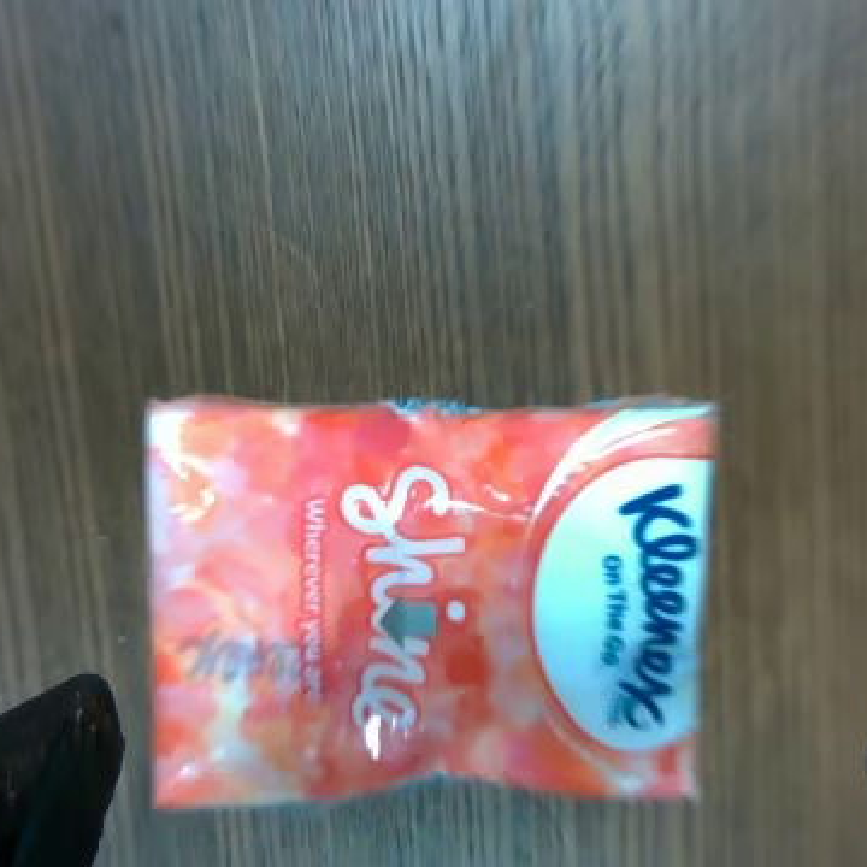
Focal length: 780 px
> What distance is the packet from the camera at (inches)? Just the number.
3.7
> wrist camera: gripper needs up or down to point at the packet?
up
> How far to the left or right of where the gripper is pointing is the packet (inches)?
0.3 to the left
